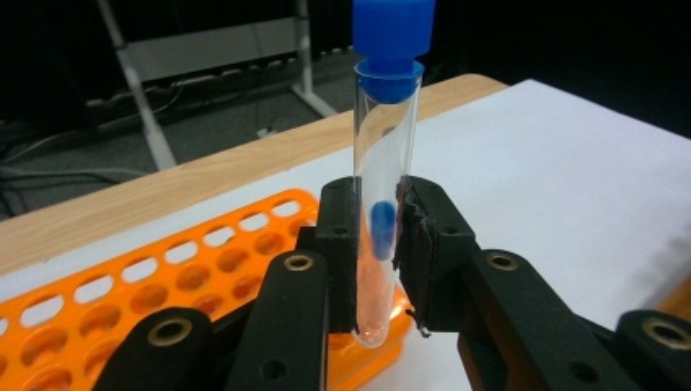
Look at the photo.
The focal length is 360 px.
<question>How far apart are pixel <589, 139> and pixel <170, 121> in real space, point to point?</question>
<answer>1.700 metres</answer>
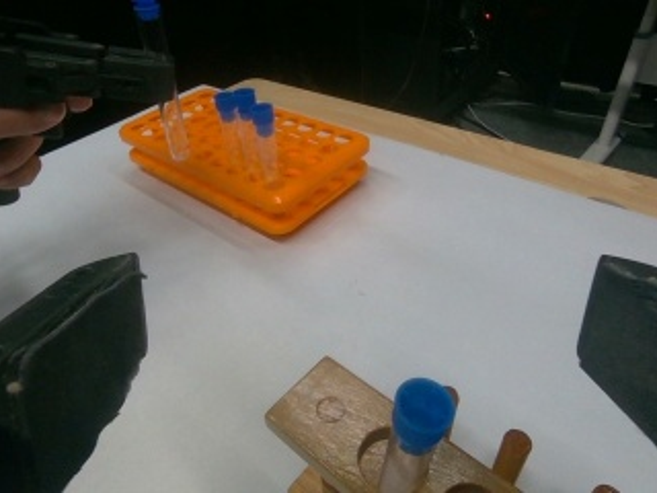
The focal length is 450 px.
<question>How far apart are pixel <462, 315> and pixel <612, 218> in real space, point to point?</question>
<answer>0.168 metres</answer>
